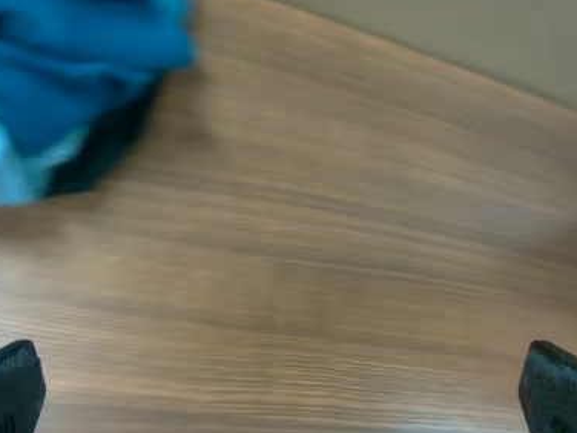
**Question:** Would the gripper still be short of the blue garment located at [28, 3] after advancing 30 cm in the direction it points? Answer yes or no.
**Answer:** No.

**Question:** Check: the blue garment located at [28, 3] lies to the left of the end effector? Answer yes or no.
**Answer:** Yes.

